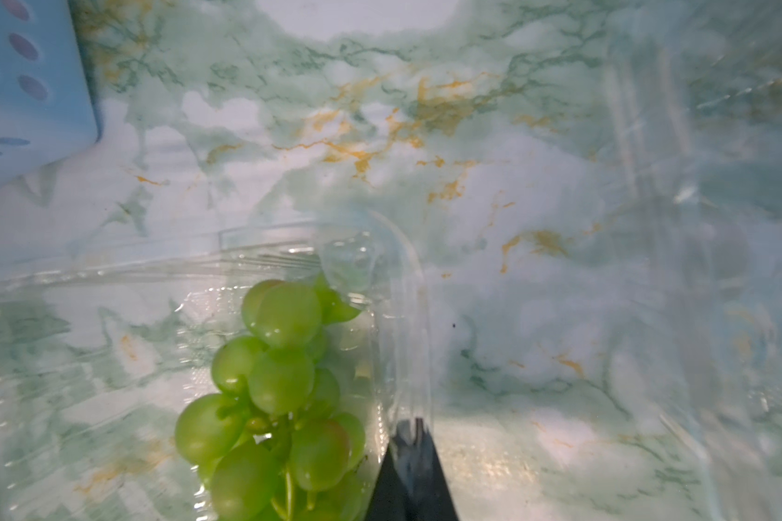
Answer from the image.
Input: Identify whether the container at (84,342) is left or right of the gripper in the image. Tell me briefly.
Output: The container at (84,342)? left.
Input: How much approach distance remains between the fingertips and the container at (84,342)? Tell me briefly.
Output: About 5.2 cm.
